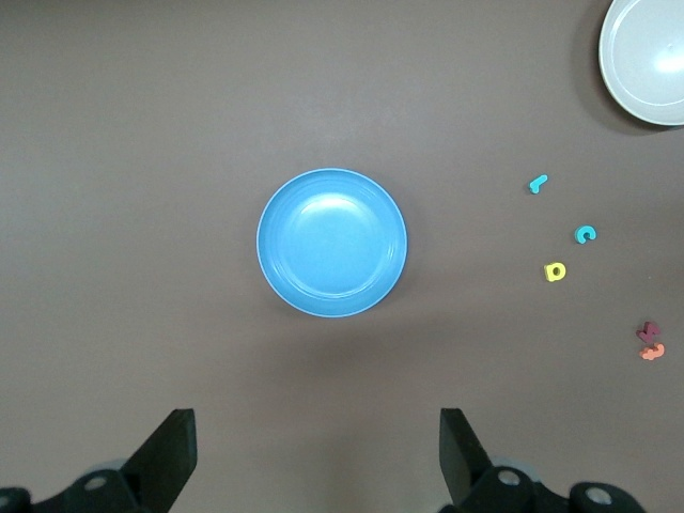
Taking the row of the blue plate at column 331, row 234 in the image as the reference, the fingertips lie below it.
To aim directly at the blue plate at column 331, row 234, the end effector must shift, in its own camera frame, up.
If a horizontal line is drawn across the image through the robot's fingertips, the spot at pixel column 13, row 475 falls below it.
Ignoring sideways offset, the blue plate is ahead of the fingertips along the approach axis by 40.1 centimeters.
